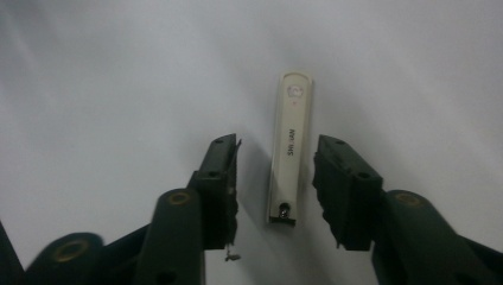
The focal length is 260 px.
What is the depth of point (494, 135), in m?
0.121
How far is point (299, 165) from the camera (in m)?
0.119
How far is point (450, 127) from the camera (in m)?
0.123
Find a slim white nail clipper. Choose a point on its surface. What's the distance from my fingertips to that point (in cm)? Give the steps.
Where the fingertips would meet: at (271, 162), depth ≈ 11.2 cm
Slim white nail clipper: at (295, 84), depth ≈ 12.7 cm
Ahead = object depth − fingertip depth = 12.7 − 11.2 = 1.5 cm
Right of the fingertips ≈ 1.3 cm
Down from the fingertips ≈ -3.7 cm
Straight-line distance = √(ahead² + right² + down²) = √(1.5² + 1.3² + (-3.7)²) = 4.2 cm
